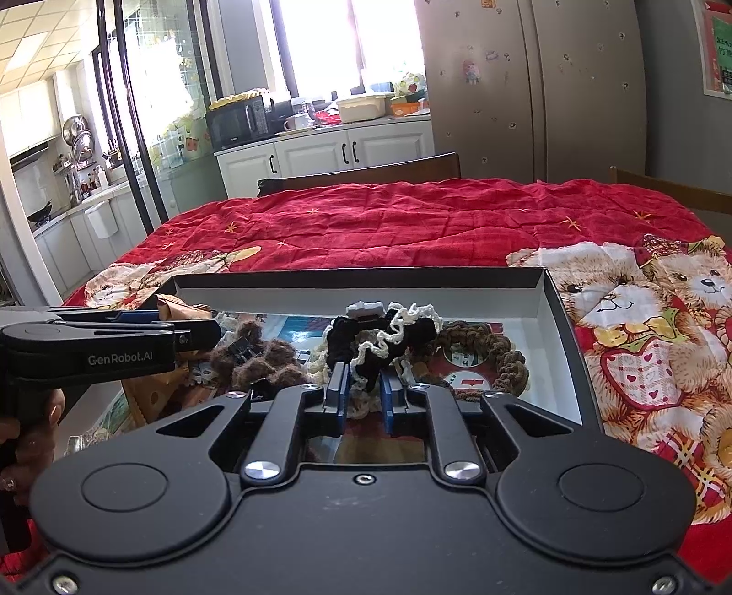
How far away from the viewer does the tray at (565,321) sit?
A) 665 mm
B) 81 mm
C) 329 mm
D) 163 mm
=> D
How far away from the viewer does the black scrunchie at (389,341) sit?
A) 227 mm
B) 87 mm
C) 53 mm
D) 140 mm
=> D
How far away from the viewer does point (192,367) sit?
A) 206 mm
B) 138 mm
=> A
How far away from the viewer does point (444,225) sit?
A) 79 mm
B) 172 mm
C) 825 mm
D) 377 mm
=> D
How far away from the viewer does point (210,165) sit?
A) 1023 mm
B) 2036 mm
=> B
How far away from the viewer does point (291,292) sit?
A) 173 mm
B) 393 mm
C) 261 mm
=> C
